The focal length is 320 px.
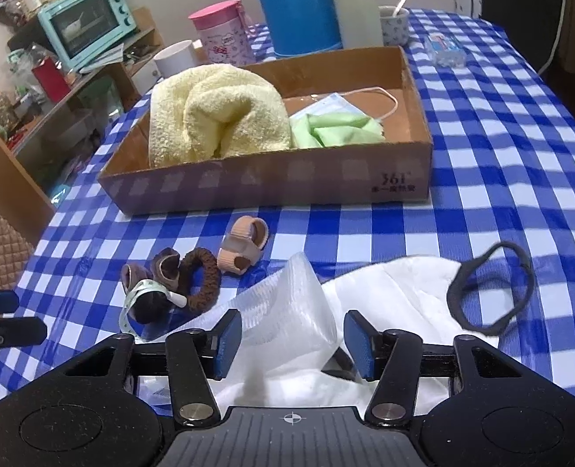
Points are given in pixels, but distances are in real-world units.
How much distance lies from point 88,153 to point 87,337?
3.455ft

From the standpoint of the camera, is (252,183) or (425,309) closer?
(425,309)

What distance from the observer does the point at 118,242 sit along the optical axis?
0.340 metres

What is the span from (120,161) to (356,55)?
31.9 centimetres

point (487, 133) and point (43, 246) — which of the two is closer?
point (487, 133)

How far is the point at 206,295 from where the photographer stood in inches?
10.09

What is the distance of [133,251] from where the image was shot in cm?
32.4

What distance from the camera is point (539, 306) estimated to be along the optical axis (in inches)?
7.34

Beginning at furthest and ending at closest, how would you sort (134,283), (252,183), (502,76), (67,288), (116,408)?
(502,76), (67,288), (252,183), (134,283), (116,408)

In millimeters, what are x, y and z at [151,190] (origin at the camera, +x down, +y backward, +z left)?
(-44, -314, 139)

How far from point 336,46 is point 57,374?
56.5 centimetres

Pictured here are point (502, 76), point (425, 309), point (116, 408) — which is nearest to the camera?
point (116, 408)

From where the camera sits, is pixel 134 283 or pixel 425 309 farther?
pixel 134 283

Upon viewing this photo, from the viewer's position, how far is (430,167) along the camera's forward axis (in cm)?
24.1

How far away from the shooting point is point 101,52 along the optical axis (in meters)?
0.959

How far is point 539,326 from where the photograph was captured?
0.584ft

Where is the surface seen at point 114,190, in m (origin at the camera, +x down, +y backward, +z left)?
(-0.048, -0.323, 0.190)

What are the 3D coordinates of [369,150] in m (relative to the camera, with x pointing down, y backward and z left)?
(-0.063, -0.238, -0.062)

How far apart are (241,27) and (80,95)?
915 mm

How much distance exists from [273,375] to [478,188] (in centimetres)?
24.2

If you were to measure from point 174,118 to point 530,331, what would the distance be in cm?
36.9

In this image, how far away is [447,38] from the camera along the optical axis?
1.393ft

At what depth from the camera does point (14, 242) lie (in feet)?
2.470
